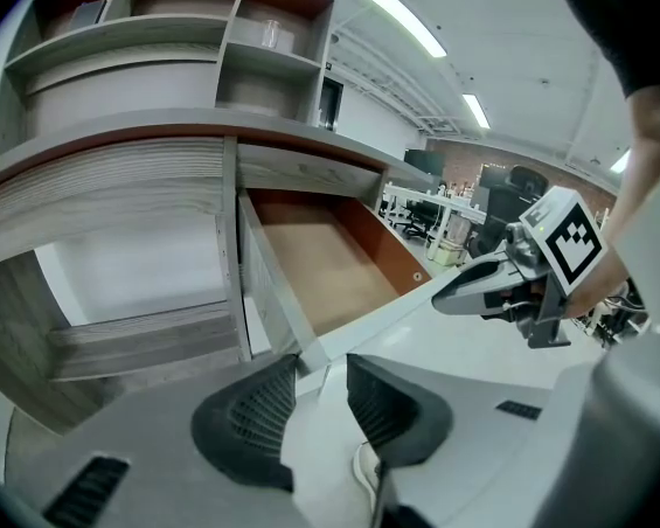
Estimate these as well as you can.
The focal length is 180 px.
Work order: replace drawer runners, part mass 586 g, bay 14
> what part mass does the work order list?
The work order lists a part mass of 586 g.
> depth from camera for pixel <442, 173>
~185.2cm.
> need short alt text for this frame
Grippers by an open, empty desk drawer
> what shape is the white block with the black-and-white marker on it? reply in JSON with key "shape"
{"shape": "cube"}
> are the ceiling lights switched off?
No, the ceiling lights are on.
